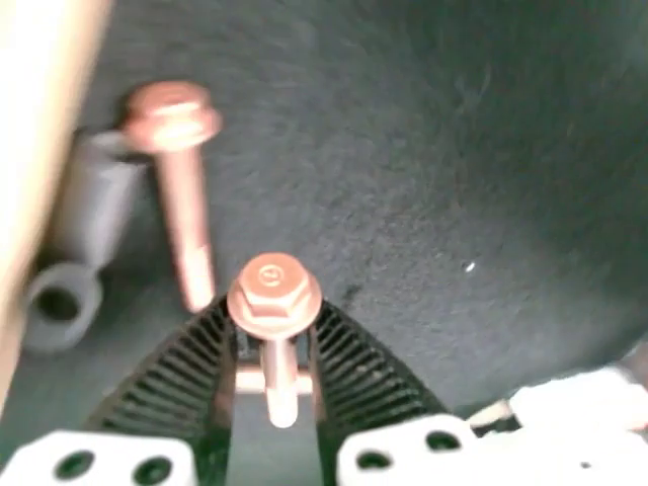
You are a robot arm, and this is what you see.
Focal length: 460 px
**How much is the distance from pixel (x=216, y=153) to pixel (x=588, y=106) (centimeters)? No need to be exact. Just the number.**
12

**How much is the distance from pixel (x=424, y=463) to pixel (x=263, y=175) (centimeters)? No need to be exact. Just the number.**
9

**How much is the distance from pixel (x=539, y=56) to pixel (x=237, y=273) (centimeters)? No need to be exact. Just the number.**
12

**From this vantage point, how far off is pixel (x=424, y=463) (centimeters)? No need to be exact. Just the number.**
7

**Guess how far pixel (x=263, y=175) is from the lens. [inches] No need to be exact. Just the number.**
5

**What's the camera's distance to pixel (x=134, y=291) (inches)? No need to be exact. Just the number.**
6

